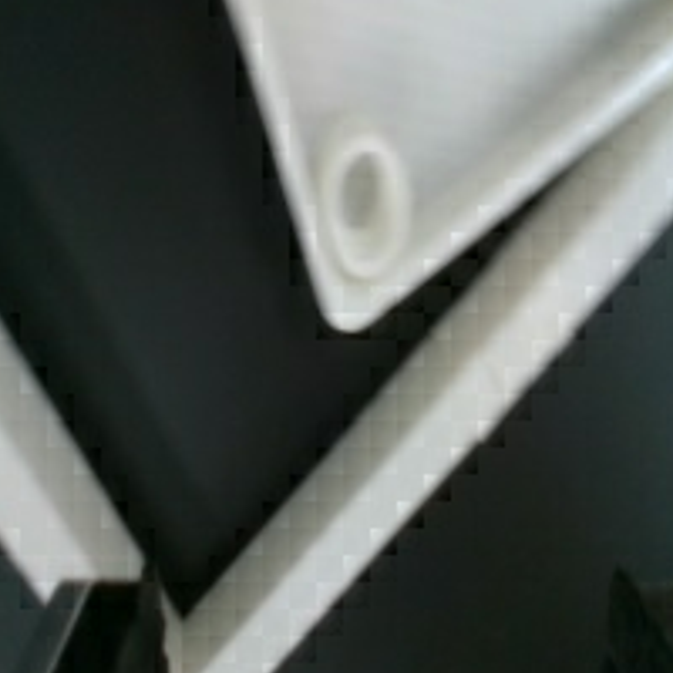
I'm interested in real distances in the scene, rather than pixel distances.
- I'd like to know the distance between point <580, 489> and point <418, 412>.
- 4.8 inches
- I'd like to know the distance between point <651, 385> and point <543, 280>.
- 4.2 inches
- I'd like to know the distance between point <227, 68> and point <328, 516>.
- 4.6 inches
- From where this photo was taken, how far away is point <418, 412>?
- 9.4 inches
- Which one is deeper in the image, point <580, 489> or point <227, 68>?
- point <580, 489>
